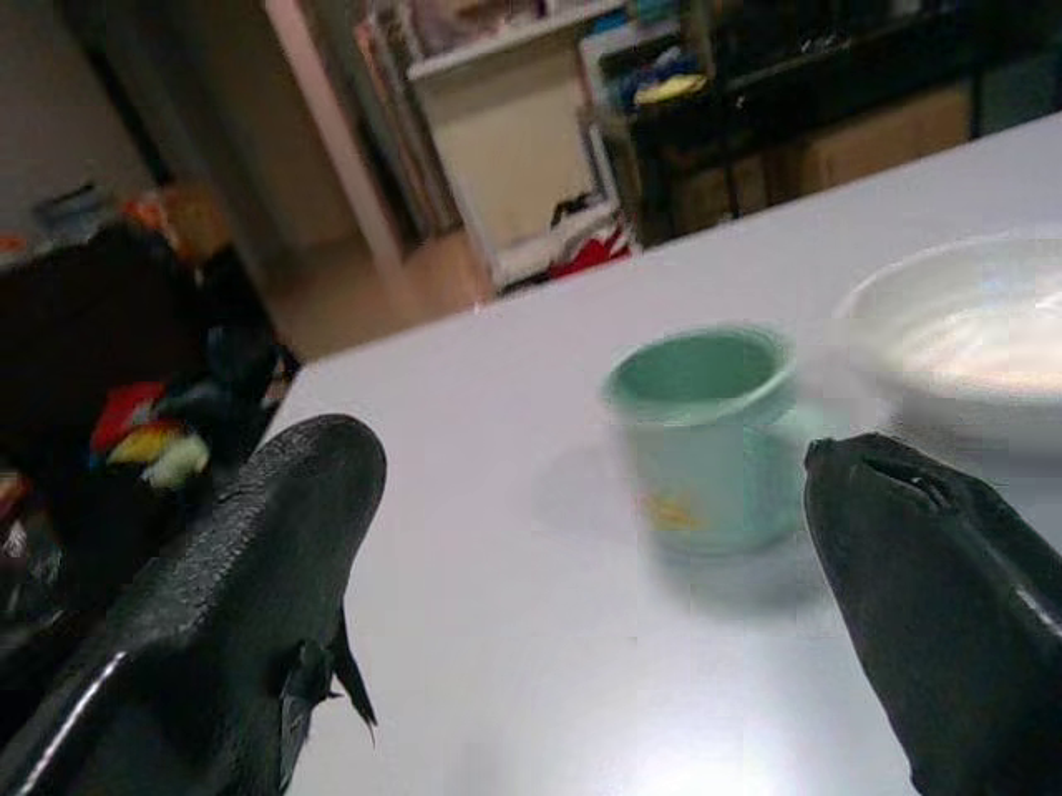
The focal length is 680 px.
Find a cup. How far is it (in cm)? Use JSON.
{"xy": [706, 435], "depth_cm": 28.1}
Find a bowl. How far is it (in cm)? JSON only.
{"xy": [971, 340], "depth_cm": 36.2}
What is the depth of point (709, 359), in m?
0.33
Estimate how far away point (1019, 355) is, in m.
0.35
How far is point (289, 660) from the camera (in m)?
0.07
